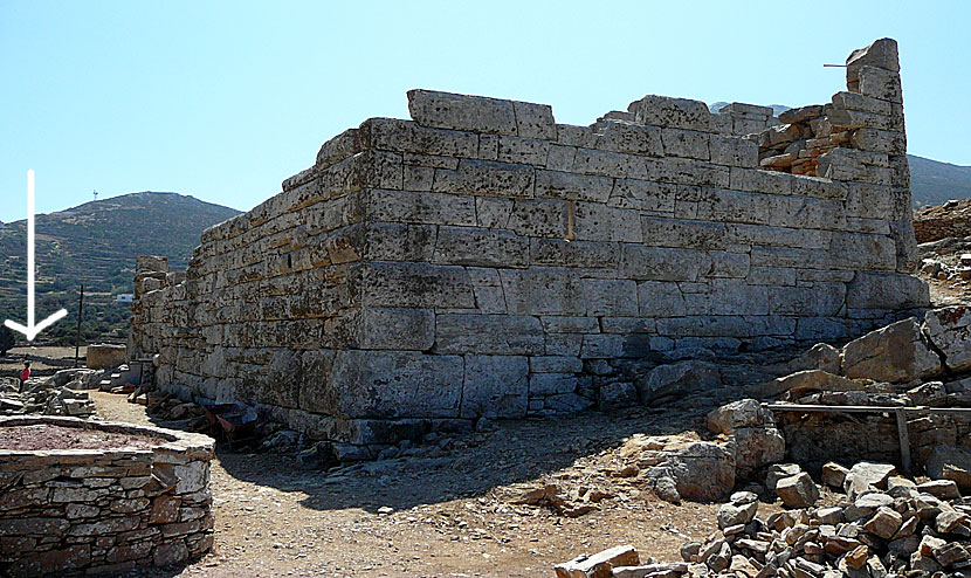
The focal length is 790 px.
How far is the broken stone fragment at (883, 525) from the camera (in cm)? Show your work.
Opposite edges: (894, 509), (875, 536)
Actual span ≈ 17.6 cm
Span in pixels = √((894 − 875)² + (536 − 509)²) = 33 px
Distance = focal length × actual span / span in pixels = 790 × 17.6 / 33 = 421.3 cm
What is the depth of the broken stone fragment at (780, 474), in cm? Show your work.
Opposite edges: (766, 488), (799, 465)
Actual span ≈ 30.9 cm
Span in pixels = √((799 − 766)² + (488 − 465)²) = 40 px
Distance = focal length × actual span / span in pixels = 790 × 30.9 / 40 = 610.3 cm
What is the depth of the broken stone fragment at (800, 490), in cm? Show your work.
Opposite edges: (775, 490), (819, 490)
Actual span ≈ 31.5 cm
Span in pixels = 819 − 775 = 44 px
Distance = focal length × actual span / span in pixels = 790 × 31.5 / 44 = 565.6 cm
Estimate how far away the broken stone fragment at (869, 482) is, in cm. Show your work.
Opposite edges: (843, 486), (895, 466)
Actual span ≈ 37.7 cm
Span in pixels = √((895 − 843)² + (486 − 466)²) = 56 px
Distance = focal length × actual span / span in pixels = 790 × 37.7 / 56 = 531.8 cm
